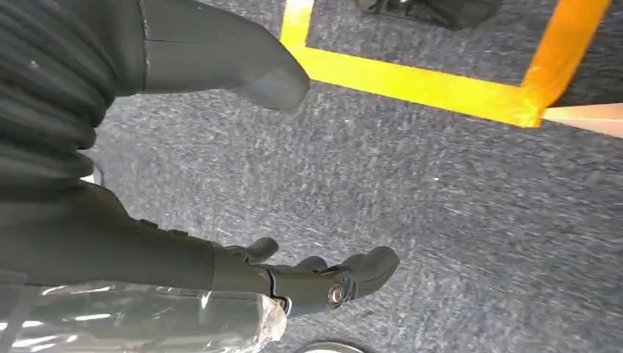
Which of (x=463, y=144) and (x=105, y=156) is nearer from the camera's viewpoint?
(x=463, y=144)

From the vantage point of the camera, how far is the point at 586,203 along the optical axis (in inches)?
20.31

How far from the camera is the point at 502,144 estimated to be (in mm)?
549

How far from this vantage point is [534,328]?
589mm

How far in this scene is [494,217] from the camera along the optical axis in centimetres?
58.0

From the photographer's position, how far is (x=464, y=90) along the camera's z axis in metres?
0.56

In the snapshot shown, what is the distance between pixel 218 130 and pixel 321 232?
0.36 m

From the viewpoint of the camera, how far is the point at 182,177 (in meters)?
0.90

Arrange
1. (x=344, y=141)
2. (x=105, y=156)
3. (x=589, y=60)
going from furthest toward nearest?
(x=105, y=156)
(x=344, y=141)
(x=589, y=60)

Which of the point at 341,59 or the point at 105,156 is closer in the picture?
the point at 341,59

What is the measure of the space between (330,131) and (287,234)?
28.3 centimetres

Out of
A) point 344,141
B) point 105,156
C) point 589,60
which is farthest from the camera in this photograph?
point 105,156

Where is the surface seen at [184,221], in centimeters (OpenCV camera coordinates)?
(-37.5, 12.7, 93.6)

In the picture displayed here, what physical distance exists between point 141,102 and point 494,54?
872 millimetres

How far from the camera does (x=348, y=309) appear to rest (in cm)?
75.7

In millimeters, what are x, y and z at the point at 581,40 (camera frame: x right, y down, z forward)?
(408, -209, 476)

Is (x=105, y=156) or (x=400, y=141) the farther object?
(x=105, y=156)

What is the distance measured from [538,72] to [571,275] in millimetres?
352

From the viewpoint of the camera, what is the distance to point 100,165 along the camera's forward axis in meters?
1.05

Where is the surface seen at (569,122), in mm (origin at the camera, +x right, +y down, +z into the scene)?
(401, -88, 490)

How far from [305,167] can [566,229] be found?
0.50 m

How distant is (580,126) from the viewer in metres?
0.49

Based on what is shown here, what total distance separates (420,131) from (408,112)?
0.04m
